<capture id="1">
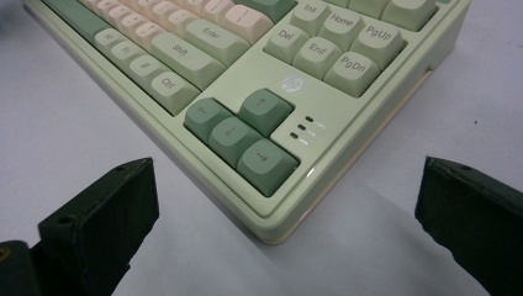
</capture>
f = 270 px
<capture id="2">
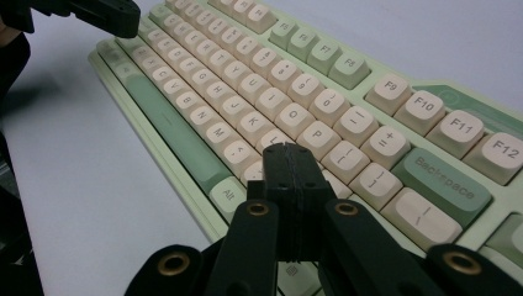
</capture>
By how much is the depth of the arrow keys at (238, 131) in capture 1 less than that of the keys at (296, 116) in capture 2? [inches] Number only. 1.6
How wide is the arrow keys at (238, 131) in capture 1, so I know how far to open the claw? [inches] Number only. 0.7
